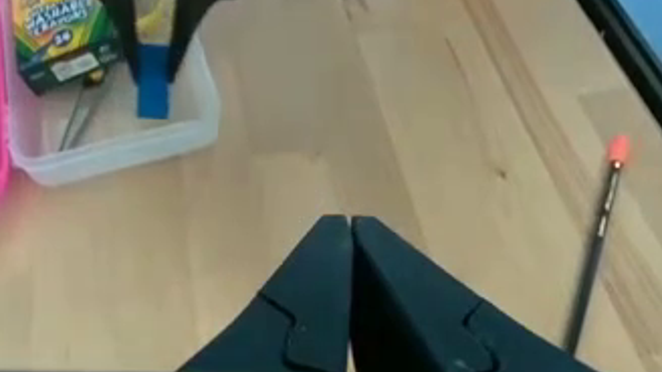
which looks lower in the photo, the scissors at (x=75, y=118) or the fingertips the fingertips
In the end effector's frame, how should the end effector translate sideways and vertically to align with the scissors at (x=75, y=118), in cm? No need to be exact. left by 16 centimetres, down by 9 centimetres
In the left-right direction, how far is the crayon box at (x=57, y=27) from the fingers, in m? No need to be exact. left by 0.17 metres
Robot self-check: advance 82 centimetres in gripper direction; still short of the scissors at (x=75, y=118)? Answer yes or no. no
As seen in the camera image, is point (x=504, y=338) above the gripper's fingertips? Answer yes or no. no
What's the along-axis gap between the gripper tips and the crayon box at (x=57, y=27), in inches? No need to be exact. 14 inches
